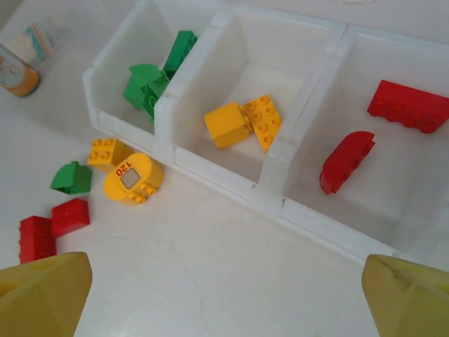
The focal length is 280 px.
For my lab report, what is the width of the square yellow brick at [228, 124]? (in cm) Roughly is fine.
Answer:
4
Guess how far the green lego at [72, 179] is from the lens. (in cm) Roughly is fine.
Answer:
32
